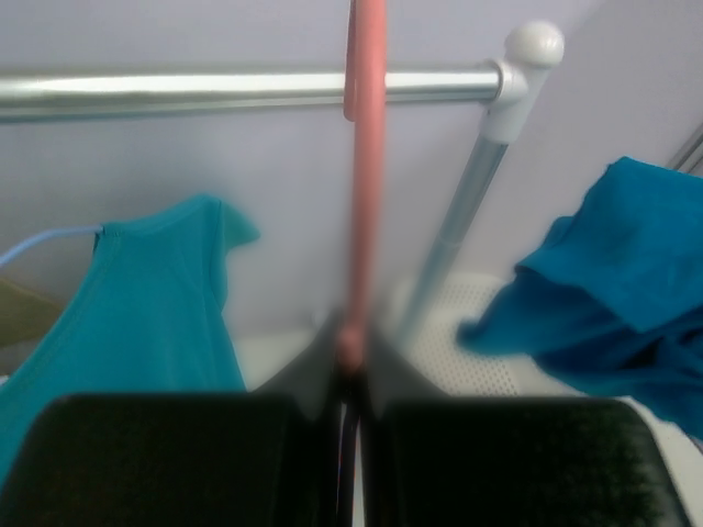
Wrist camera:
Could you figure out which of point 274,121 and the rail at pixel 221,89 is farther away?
Point 274,121.
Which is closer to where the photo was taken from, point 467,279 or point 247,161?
It looks like point 247,161 is nearer.
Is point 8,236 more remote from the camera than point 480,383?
no
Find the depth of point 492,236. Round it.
0.72 meters from the camera.
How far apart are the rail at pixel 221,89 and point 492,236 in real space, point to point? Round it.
Approximately 0.61 meters.
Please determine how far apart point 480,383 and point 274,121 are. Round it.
About 0.51 meters.
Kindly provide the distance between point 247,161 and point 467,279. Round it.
roughly 0.43 meters
